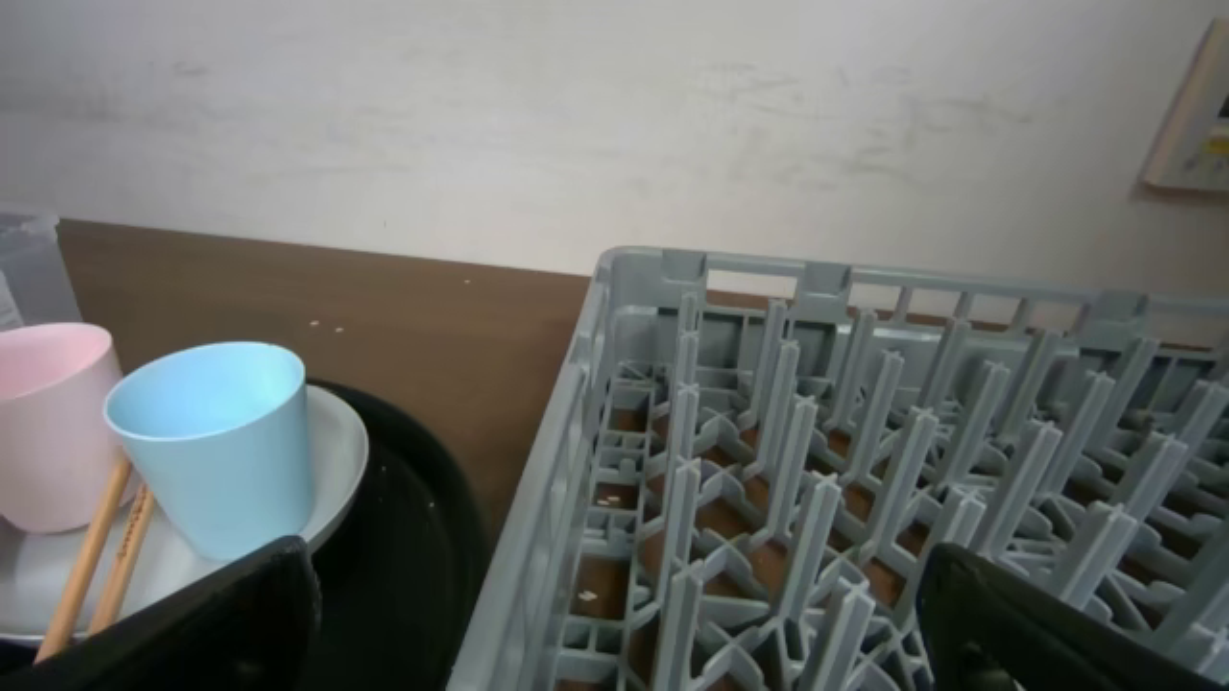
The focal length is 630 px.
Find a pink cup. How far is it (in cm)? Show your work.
Pixel: (58, 356)
Edge pixels: (60, 325), (60, 530)
Span in the image = 530 - 325 = 205 px
Actual span ≈ 10.2 cm
Distance from the camera = focal length * actual span / span in the image = 630 * 10.2 / 205 = 31.3 cm
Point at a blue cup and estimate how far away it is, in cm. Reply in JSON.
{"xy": [206, 411], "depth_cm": 30.6}
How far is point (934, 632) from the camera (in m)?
0.090
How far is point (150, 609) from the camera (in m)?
0.068
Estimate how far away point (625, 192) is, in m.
0.599
